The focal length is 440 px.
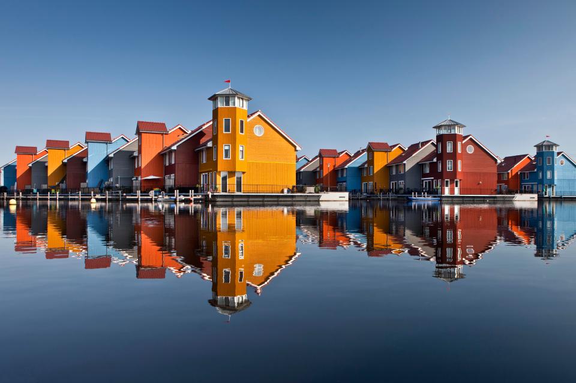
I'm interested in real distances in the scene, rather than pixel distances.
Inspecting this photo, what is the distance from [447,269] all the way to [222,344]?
6.27 meters

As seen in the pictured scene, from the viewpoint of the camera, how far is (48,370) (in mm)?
4340

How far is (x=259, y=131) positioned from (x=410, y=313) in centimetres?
5160

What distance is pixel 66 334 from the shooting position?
534cm

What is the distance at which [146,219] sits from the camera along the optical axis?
81.7 ft

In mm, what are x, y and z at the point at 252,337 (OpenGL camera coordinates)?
(-425, -1736, -5215)

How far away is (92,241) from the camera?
14492mm

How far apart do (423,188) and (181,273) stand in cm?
7531

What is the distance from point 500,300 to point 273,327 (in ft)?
12.7

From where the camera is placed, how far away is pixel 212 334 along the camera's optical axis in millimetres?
5305

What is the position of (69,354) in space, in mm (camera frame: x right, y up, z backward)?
(-2345, -1754, -4707)

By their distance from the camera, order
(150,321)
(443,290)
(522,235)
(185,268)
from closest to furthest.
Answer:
1. (150,321)
2. (443,290)
3. (185,268)
4. (522,235)

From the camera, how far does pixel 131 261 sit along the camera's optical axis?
10.6m

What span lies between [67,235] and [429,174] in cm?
6992

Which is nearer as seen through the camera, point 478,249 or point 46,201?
point 478,249

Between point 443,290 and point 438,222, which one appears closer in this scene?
point 443,290

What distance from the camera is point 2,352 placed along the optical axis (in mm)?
4789

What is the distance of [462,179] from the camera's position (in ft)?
243

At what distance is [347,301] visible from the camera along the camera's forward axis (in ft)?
22.6

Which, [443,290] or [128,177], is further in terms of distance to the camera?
[128,177]

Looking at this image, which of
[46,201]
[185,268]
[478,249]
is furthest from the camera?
[46,201]

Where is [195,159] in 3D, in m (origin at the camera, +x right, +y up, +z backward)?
(-12.79, 4.50, -60.81)

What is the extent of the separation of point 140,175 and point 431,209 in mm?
41322
